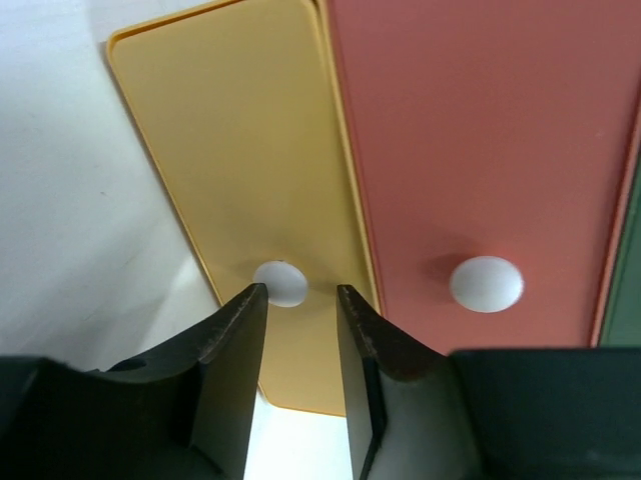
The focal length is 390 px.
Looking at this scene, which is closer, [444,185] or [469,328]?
[444,185]

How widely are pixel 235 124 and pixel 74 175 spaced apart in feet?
0.15

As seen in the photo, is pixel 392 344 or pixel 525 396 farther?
pixel 392 344

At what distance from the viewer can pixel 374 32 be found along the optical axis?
10.0cm

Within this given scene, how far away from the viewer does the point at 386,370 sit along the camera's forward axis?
0.213ft

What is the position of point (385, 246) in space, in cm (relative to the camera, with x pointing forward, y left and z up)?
(13.1, -2.3, 0.0)

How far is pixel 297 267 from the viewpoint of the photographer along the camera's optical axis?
0.481 ft

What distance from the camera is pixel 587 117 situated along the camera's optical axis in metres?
0.10

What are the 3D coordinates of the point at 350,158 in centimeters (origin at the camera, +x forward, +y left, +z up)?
(11.7, -1.0, 2.6)

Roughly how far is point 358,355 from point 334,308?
7.3 cm

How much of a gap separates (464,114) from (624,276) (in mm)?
73

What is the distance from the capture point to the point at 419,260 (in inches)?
5.17

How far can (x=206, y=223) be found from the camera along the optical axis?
5.66 inches

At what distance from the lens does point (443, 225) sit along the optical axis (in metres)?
0.12

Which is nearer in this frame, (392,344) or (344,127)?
(392,344)

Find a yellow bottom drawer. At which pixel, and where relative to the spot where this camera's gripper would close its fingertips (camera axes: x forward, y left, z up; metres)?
(250, 150), offset (-0.026, 0.015, 0.047)

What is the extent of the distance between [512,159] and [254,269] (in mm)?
96

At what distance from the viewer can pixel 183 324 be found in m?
0.15
